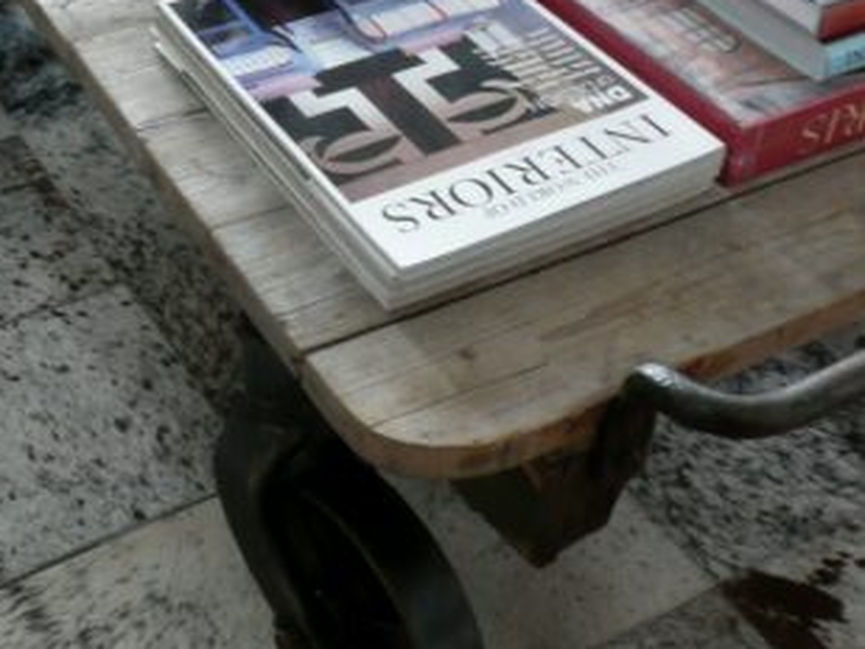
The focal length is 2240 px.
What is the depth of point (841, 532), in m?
1.416
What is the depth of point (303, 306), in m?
1.095
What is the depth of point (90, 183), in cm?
171.6
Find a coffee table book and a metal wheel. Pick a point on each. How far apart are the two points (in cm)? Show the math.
Coffee table book: at (435, 113), depth ≈ 115.4 cm
Metal wheel: at (354, 586), depth ≈ 126.7 cm
Difference across the image ≈ 26.9 cm
Depth difference = 126.7 − 115.4 = 11.3 cm
Distance = √(difference across the image² + depth difference²) = √(26.9² + 11.3²) = 29.2 cm
